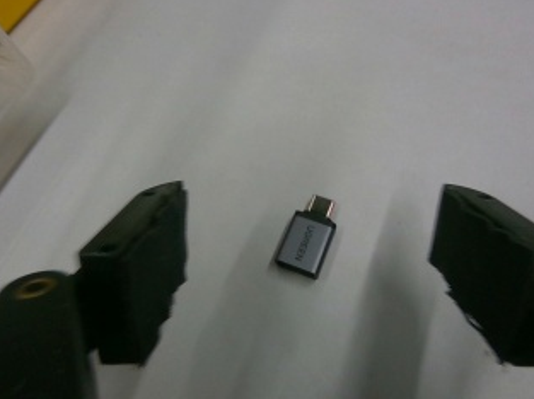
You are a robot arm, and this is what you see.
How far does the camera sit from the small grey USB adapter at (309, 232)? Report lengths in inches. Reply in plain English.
Relative to the camera, the small grey USB adapter at (309, 232) sits at a depth of 4.7 in.
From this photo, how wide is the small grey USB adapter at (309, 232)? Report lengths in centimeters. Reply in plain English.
A gripper closing on the small grey USB adapter at (309, 232) needs an opening of about 1.4 cm.
